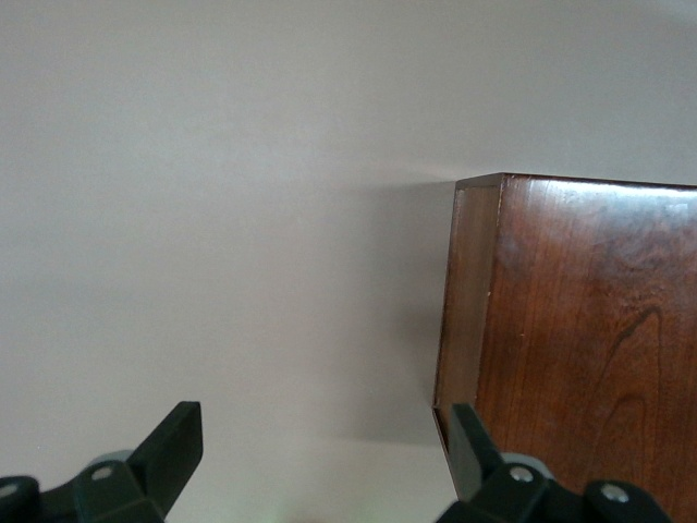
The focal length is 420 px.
Looking at the image, how far left or right of the fingertips is the block in mm?
Answer:
right by 219 mm
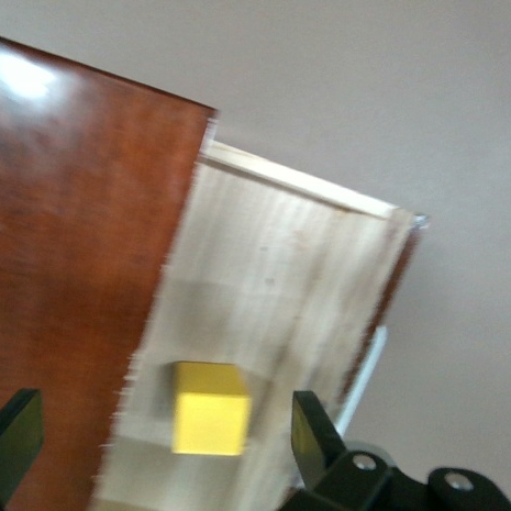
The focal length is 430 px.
Looking at the image, how far left or right of the fingertips is the yellow block in mm?
Answer:
right by 24 mm
